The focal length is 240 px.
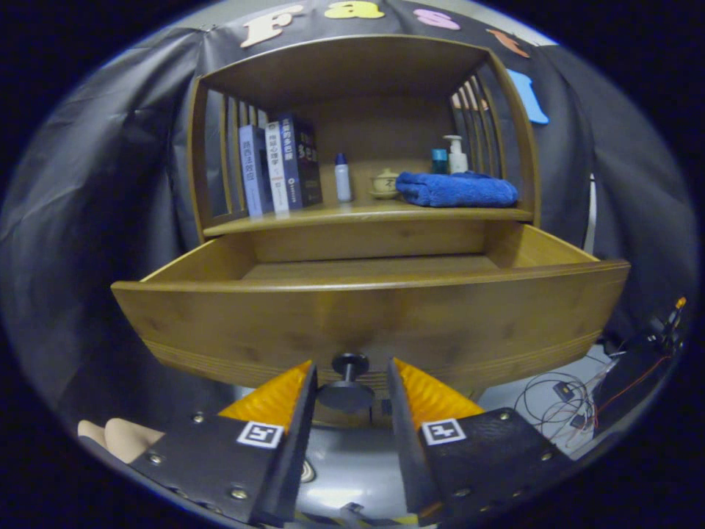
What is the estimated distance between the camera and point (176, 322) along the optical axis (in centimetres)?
16.4

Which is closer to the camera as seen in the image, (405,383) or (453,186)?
(405,383)

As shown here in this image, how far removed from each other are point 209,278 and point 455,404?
0.350 metres

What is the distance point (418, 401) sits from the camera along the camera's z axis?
8.7cm

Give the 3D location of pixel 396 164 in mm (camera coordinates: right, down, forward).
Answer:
(121, -318, 603)

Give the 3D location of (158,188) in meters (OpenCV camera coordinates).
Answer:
(-0.562, -0.262, 0.492)

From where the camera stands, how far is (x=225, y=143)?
0.387 metres

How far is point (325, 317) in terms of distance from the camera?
14.3 cm

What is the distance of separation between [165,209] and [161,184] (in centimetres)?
9.0

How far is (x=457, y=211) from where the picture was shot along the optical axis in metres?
0.301

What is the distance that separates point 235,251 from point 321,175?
0.375m

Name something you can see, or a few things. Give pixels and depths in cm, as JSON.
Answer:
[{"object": "white pump bottle", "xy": [456, 154], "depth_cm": 48.5}, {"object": "drawer", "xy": [370, 323], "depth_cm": 14.2}, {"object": "blue cap", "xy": [341, 159], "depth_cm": 52.5}, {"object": "folded blue towel", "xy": [458, 189], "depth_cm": 31.0}, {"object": "little lidded pot", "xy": [385, 182], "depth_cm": 51.2}, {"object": "cabinet", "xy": [363, 132], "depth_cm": 57.6}]

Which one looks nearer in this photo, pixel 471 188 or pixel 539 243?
pixel 539 243

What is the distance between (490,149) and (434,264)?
0.977ft

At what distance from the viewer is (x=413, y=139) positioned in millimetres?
568

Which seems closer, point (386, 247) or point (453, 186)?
point (453, 186)

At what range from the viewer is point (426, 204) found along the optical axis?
1.100 ft

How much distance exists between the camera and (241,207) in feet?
1.596
